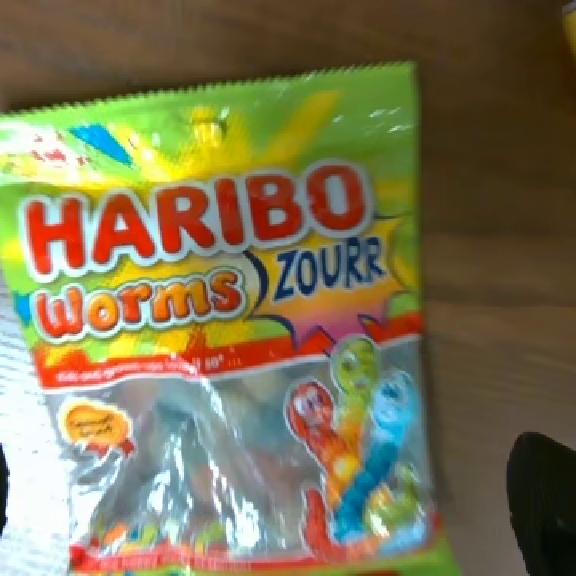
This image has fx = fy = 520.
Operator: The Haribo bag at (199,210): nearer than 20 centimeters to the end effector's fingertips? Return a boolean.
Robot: true
